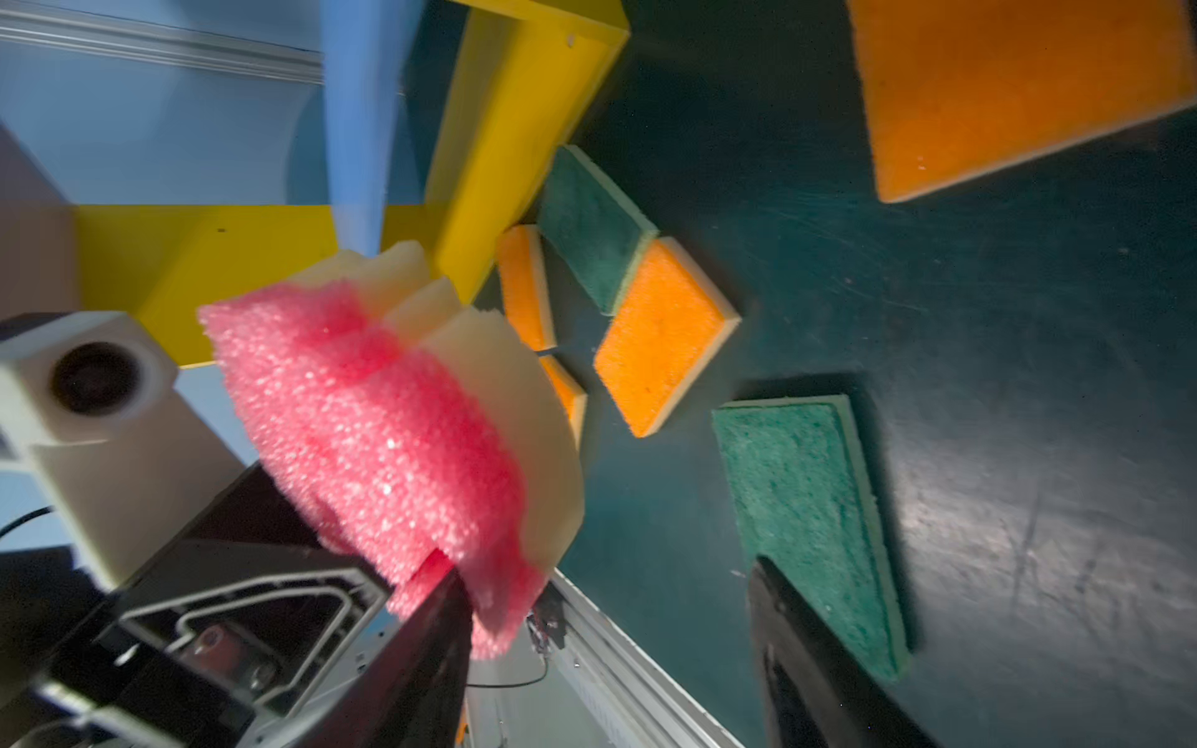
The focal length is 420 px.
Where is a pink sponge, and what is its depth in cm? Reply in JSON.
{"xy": [388, 458], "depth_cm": 8.8}
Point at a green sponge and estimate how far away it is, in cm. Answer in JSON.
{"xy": [808, 518], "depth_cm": 20.0}
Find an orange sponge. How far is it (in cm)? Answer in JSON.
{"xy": [675, 320], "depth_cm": 25.1}
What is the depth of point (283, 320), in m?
0.088
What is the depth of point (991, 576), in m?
0.162
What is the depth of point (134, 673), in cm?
13.1
